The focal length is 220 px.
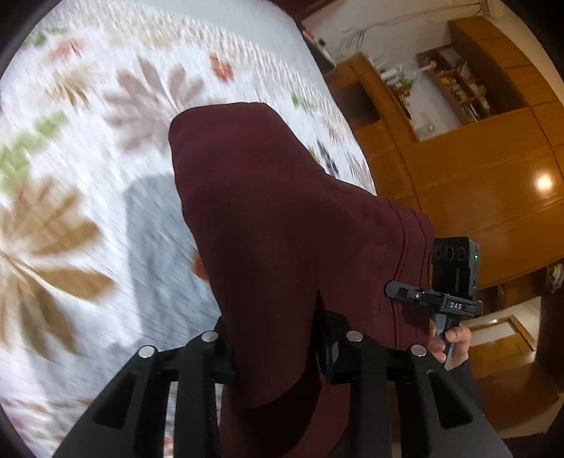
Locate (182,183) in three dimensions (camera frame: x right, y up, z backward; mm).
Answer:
(-54, 31, -106)

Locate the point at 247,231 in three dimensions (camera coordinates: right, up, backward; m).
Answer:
(-0.015, 0.004, -0.099)

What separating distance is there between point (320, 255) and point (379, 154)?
5.322 ft

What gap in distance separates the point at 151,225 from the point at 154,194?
30mm

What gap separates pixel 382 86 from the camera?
1.34m

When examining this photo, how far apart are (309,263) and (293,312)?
3.2 cm

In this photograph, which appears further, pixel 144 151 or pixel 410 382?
pixel 144 151

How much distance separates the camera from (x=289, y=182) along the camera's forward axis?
0.12 metres

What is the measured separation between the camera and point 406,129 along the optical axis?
50.13 inches

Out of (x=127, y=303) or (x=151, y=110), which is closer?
(x=127, y=303)

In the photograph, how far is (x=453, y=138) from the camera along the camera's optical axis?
1.04 m

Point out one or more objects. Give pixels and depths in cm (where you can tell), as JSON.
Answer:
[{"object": "white floral bedspread", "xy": [88, 159]}, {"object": "dark maroon pants", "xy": [282, 211], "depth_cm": 11.5}]

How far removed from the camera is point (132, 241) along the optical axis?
0.14m

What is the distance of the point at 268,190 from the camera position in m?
0.11

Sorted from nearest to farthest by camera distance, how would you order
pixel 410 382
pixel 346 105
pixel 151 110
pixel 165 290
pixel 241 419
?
pixel 410 382, pixel 241 419, pixel 165 290, pixel 151 110, pixel 346 105

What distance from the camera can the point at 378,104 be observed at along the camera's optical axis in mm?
1389

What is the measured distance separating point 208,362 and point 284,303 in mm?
45

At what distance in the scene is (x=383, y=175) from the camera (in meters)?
1.43
